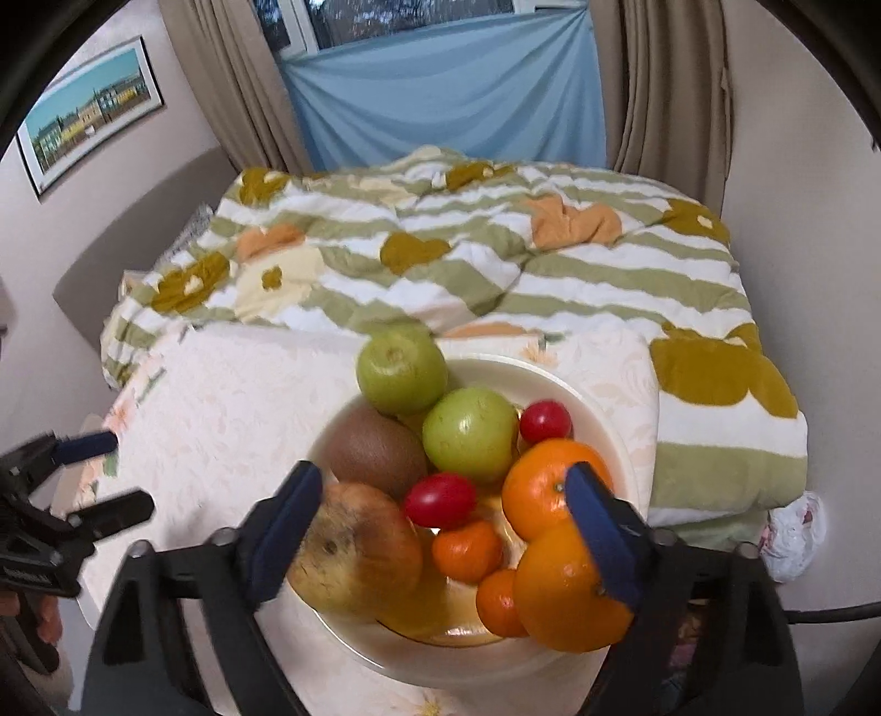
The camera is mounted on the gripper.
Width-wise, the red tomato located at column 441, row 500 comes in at 37 mm.
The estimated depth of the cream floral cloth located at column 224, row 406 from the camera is 291 mm.
